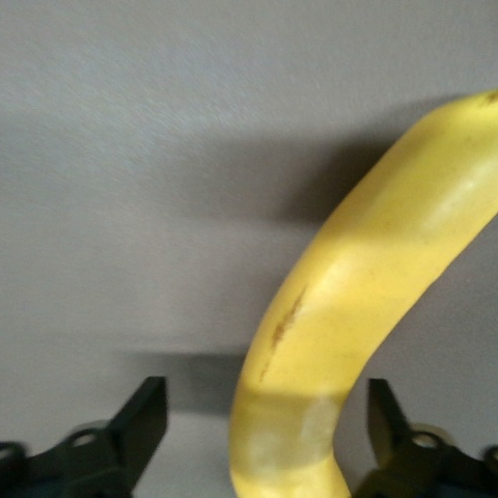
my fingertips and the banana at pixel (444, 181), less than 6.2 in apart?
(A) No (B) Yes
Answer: B
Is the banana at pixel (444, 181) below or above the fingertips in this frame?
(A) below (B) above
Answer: B
